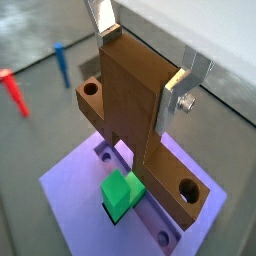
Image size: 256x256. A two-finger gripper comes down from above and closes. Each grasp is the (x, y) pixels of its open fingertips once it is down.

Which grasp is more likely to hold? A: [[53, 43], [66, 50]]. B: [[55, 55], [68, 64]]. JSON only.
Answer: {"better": "B", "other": "misses"}

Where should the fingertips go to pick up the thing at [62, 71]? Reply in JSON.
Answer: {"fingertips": [[53, 61], [69, 57]]}

